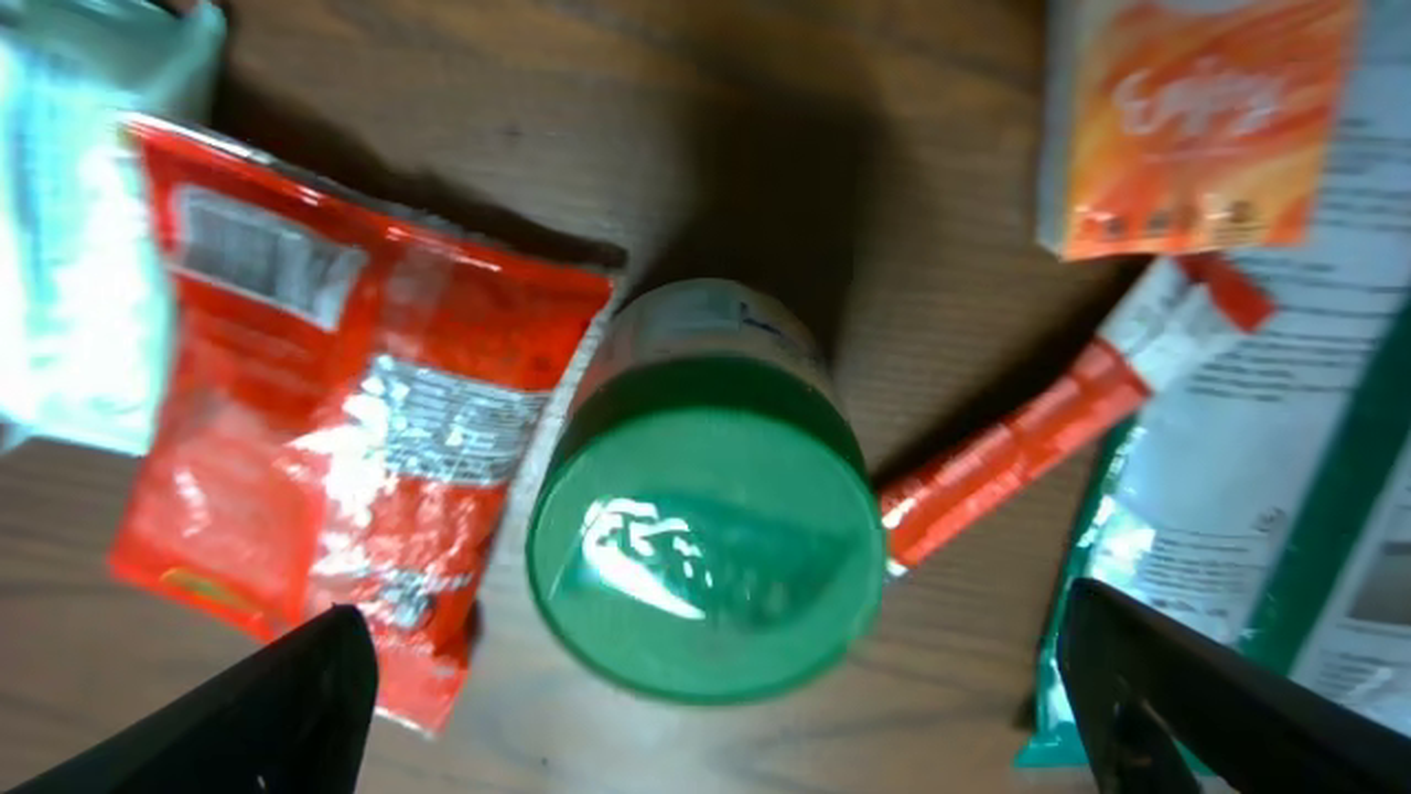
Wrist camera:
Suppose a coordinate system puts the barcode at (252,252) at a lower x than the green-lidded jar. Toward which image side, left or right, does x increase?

Right

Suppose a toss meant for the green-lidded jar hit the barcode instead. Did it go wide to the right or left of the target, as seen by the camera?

Left

